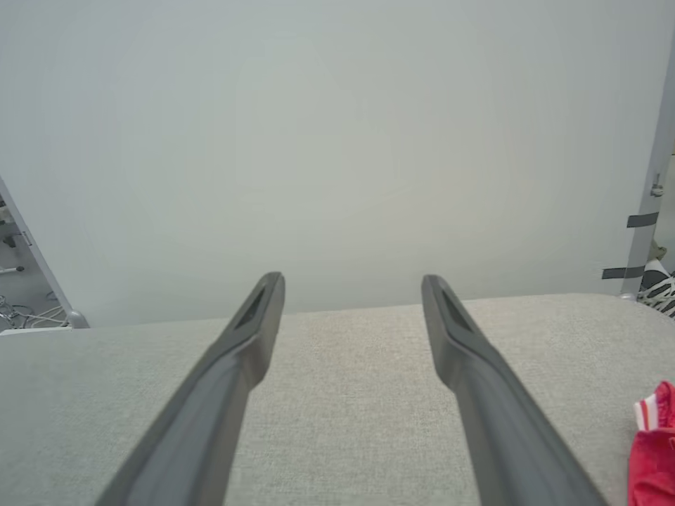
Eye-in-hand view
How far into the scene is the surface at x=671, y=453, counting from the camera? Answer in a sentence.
The surface at x=671, y=453 has a depth from the camera of 7.9 inches.

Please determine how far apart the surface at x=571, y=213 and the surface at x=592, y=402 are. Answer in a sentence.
The segment joining the surface at x=571, y=213 and the surface at x=592, y=402 has a length of 14.2 inches.

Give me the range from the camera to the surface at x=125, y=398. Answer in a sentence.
From the viewpoint of this photo, the surface at x=125, y=398 is 13.6 inches away.

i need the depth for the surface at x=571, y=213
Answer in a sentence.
The distance between the lens and the surface at x=571, y=213 is 21.2 inches.

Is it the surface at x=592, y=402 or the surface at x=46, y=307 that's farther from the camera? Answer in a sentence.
Checking the surface at x=592, y=402 against the surface at x=46, y=307, the farther from the camera turns out to be the surface at x=46, y=307.

